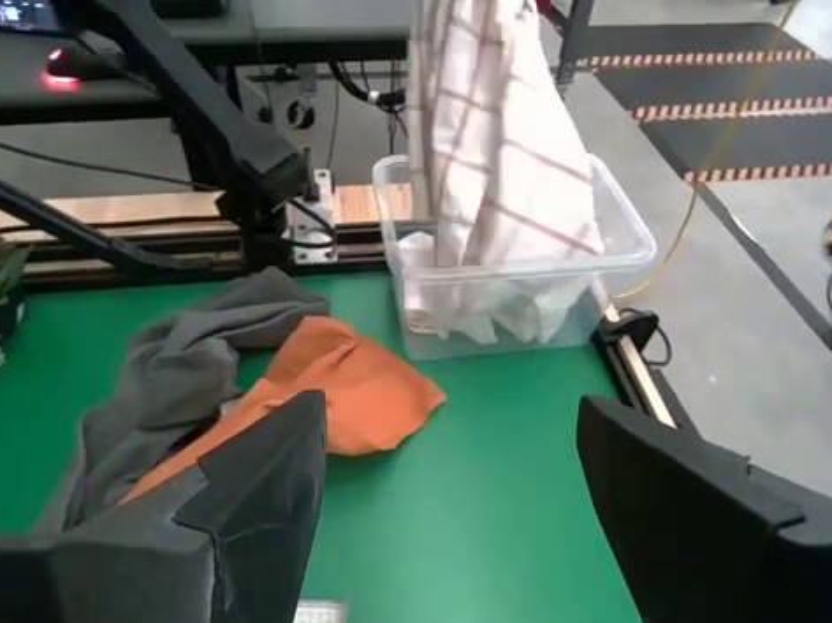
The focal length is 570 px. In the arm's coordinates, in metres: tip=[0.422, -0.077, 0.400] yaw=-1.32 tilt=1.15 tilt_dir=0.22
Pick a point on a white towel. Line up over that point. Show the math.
White towel: at (495, 146)
Going straight down, the gripper lands: below the picture
Error right in the picture ~ 0.078 m
Error up in the picture ~ 0.389 m
Picture right, in the arm's axes = (cos(yaw), sin(yaw)) = (cos(-1.32), sin(-1.32)) = (0.248, -0.969)
Picture up, in the arm's axes = (-sin(yaw), cos(yaw)) = (0.969, 0.248)
Move = error right * picture right + error up * picture up = 0.078 * (0.248, -0.969) + 0.389 * (0.969, 0.248) = (0.396, 0.021) m
New position = tip + move = (0.422, -0.077) + (0.396, 0.021) = (0.818, -0.056) m
Length of the move = sqrt(0.396**2 + 0.021**2) = 0.397 m
Lined up already (within 0.02 m)? 0.397 >= 0.02, so no
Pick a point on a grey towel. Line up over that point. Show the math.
Grey towel: at (175, 388)
Going straight down, the gripper lands: below the picture
Error right in the picture ~ -0.183 m
Error up in the picture ~ 0.231 m
Picture right, in the arm's axes = (cos(yaw), sin(yaw)) = (cos(-1.32), sin(-1.32)) = (0.248, -0.969)
Picture up, in the arm's axes = (-sin(yaw), cos(yaw)) = (0.969, 0.248)
Move = error right * picture right + error up * picture up = -0.183 * (0.248, -0.969) + 0.231 * (0.969, 0.248) = (0.178, 0.235) m
New position = tip + move = (0.422, -0.077) + (0.178, 0.235) = (0.600, 0.158) m
Length of the move = sqrt(0.178**2 + 0.235**2) = 0.295 m
Lined up already (within 0.02 m)? 0.295 >= 0.02, so no
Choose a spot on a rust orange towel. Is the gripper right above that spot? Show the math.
Rust orange towel: at (382, 396)
Going straight down, the gripper lands: below the picture
Error right in the picture ~ -0.009 m
Error up in the picture ~ 0.276 m
Picture right, in the arm's axes = (cos(yaw), sin(yaw)) = (cos(-1.32), sin(-1.32)) = (0.248, -0.969)
Picture up, in the arm's axes = (-sin(yaw), cos(yaw)) = (0.969, 0.248)
Move = error right * picture right + error up * picture up = -0.009 * (0.248, -0.969) + 0.276 * (0.969, 0.248) = (0.265, 0.077) m
New position = tip + move = (0.422, -0.077) + (0.265, 0.077) = (0.687, 0.000) m
Length of the move = sqrt(0.265**2 + 0.077**2) = 0.276 m
Lined up (within 0.02 m)? 0.276 >= 0.02, so no
